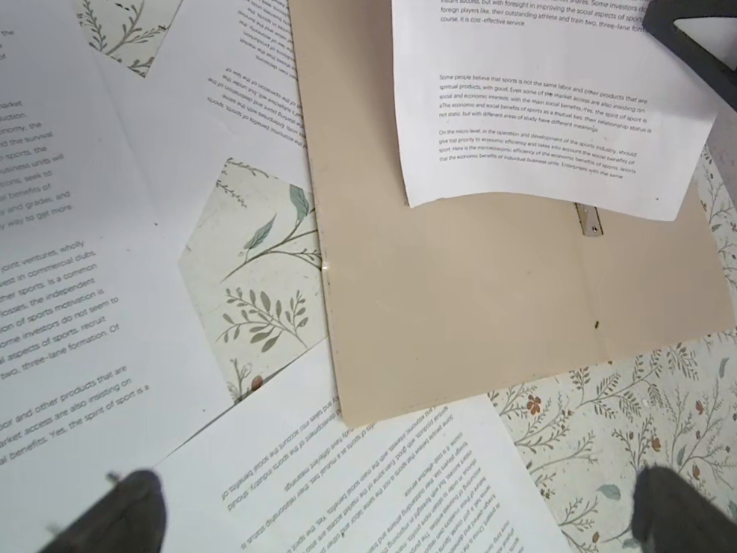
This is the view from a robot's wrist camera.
The left/right gap between the gripper fingers and the tan folder measures 53 mm right.
